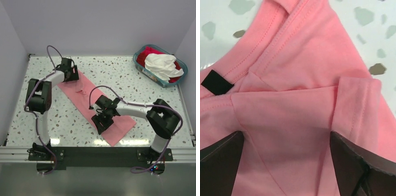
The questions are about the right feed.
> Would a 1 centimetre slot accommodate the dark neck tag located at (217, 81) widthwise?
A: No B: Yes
A: No
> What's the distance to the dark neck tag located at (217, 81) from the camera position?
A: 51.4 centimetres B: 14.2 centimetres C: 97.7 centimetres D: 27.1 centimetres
B: 14.2 centimetres
